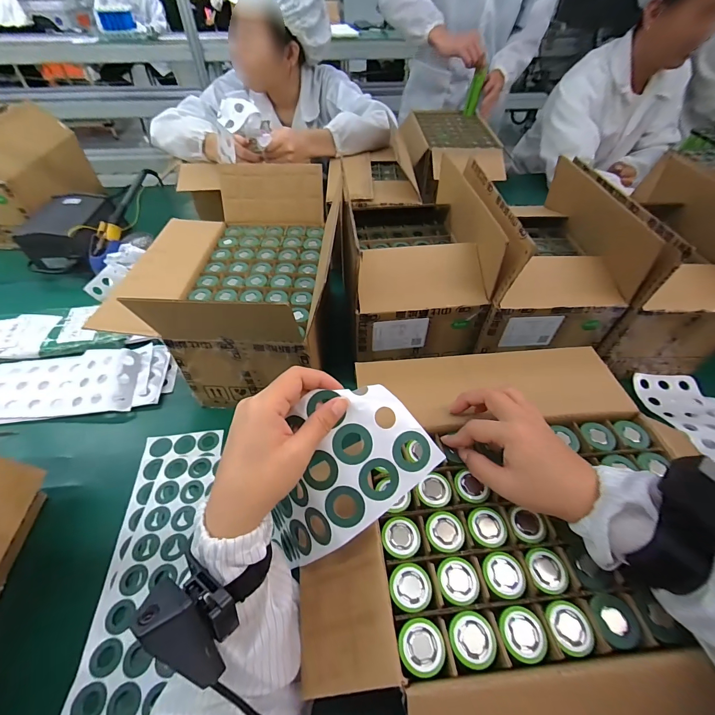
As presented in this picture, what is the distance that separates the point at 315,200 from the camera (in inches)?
24.33

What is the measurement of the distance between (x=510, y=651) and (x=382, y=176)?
800mm

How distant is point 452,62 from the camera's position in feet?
3.348

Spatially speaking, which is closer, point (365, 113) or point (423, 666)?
point (423, 666)

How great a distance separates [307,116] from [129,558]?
1.063 metres

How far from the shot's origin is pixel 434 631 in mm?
254

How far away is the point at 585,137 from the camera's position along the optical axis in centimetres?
90.5

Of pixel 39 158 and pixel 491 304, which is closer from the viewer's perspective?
pixel 491 304

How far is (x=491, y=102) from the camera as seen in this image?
962 mm

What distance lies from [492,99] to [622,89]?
30.6 cm

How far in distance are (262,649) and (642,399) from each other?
627 mm

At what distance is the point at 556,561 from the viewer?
0.285m

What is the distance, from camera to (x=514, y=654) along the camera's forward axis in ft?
0.812

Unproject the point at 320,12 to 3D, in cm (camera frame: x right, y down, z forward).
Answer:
(-8.4, -78.8, 79.9)

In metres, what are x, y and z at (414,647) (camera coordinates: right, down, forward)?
(0.041, 0.206, 0.248)

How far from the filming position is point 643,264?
440 millimetres

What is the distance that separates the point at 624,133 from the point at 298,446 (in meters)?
1.239

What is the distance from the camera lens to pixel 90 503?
46.2cm

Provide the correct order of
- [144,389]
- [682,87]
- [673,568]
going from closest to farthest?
1. [673,568]
2. [144,389]
3. [682,87]

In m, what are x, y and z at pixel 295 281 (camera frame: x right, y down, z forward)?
(-0.095, -0.116, 0.533)

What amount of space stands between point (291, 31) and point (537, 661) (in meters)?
1.122

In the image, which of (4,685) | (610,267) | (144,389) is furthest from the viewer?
(144,389)

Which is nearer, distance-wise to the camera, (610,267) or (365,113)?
(610,267)
